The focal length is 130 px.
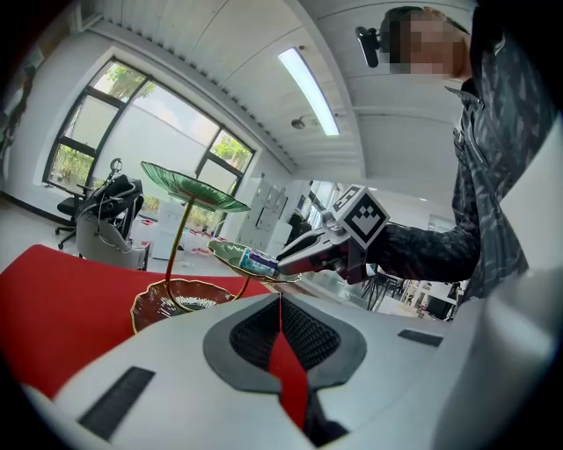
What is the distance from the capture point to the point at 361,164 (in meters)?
2.05

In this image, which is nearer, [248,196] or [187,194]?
[187,194]

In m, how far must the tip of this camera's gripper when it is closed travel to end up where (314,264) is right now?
0.11

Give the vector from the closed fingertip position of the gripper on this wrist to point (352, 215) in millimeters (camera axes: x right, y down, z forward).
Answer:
(93, -69, 63)

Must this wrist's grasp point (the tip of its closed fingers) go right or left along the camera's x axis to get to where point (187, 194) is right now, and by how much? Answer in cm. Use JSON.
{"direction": "left", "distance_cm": 12.3}

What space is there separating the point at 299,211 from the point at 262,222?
1.86m

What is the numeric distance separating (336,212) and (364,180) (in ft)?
9.58

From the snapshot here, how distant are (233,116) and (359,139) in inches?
86.87

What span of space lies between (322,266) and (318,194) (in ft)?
16.46

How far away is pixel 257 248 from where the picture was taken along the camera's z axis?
2.88 meters

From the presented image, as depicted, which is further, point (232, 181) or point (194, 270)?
point (232, 181)

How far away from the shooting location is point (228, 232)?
263.9 cm

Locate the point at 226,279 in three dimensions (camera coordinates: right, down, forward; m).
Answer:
(-0.218, 0.212, 0.497)

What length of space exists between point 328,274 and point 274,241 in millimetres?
2183

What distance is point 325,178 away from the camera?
297.3cm

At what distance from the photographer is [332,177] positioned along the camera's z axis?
9.373ft

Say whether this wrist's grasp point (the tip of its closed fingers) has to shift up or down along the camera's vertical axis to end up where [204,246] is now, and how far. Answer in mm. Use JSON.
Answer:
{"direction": "down", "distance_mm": 298}

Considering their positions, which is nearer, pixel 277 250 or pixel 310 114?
pixel 310 114

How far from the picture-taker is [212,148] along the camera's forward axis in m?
2.21

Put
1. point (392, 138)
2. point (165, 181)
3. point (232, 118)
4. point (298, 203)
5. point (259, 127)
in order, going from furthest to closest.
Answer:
point (298, 203) → point (259, 127) → point (232, 118) → point (392, 138) → point (165, 181)

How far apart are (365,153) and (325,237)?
8.586 ft

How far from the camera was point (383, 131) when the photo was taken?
1.40 metres

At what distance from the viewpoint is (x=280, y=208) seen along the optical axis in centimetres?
304.2

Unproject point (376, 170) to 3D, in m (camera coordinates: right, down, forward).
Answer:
(1.978, -1.159, 2.287)

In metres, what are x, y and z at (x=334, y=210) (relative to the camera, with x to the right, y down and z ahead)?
(0.090, -0.027, 0.211)

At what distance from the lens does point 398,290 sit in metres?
2.73

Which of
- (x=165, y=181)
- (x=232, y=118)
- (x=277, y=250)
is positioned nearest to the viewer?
(x=165, y=181)
